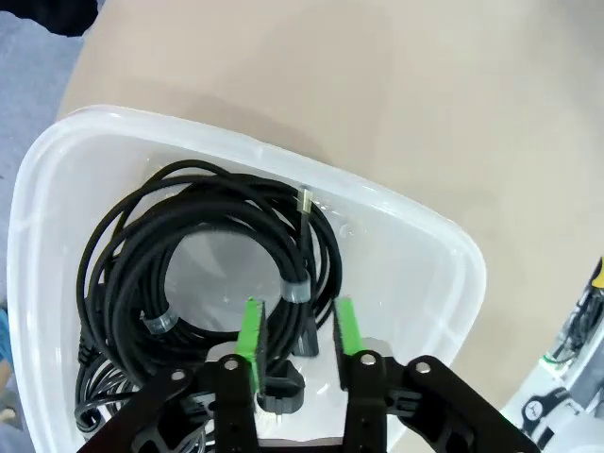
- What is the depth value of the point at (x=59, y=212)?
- 4.8 in
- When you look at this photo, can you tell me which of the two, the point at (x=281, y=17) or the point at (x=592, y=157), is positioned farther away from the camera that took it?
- the point at (x=592, y=157)
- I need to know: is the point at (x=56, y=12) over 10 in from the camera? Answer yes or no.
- yes
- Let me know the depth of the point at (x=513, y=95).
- 9.5 in
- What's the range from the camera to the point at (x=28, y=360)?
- 4.8 in
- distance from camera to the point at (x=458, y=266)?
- 5.8 in
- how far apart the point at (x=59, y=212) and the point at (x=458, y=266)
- 7.1 in
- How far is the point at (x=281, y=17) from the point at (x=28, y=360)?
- 9.8 in
